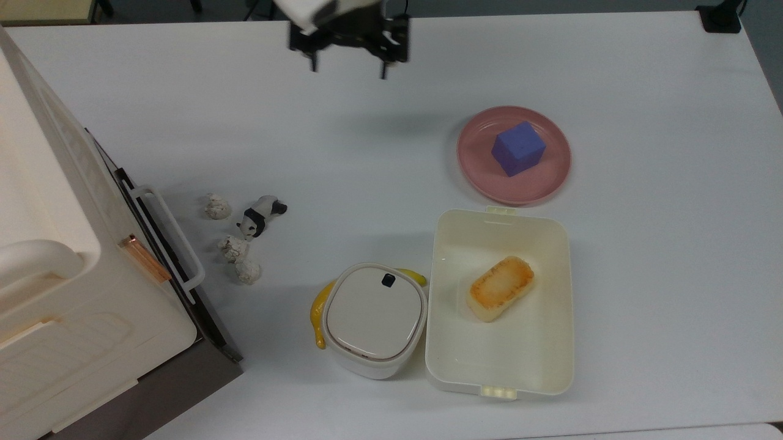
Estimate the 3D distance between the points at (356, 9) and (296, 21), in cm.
7.5
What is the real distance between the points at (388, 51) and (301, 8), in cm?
18.4
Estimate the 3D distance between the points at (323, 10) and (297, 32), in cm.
12.2
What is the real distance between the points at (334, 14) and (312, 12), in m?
0.06
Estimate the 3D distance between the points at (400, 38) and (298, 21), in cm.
15.5
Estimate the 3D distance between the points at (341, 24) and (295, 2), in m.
0.08
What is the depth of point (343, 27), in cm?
60.1
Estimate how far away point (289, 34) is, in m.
0.66
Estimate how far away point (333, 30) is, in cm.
61.0
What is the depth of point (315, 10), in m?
0.53
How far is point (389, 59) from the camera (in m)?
0.69
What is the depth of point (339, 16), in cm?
58.5
